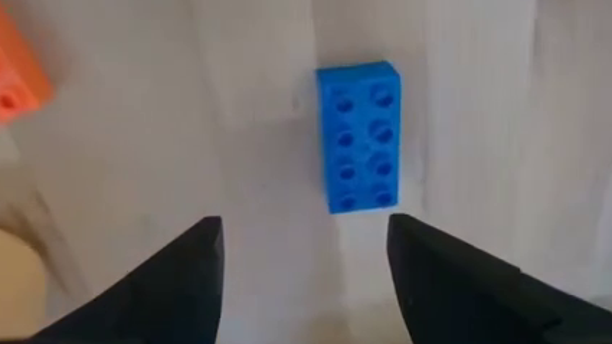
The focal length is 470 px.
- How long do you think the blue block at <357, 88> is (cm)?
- About 6.4 cm, I think.
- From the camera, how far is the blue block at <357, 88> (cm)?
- Around 18.7 cm.
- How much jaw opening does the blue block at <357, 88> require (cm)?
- Just about 3.3 cm.
